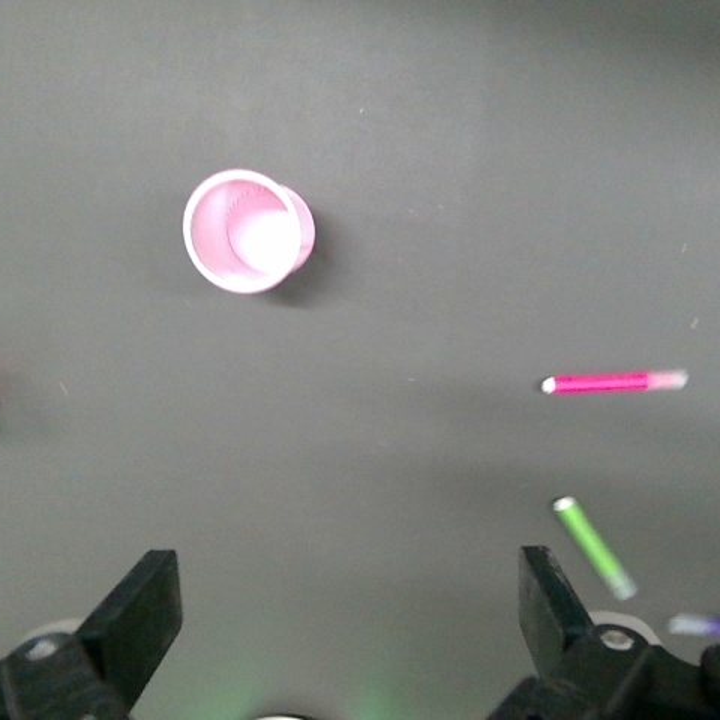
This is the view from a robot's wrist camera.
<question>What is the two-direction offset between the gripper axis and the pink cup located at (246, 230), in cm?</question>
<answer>12.1 to the left, then 15.4 up</answer>
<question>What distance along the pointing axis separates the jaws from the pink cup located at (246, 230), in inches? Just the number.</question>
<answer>15.1</answer>
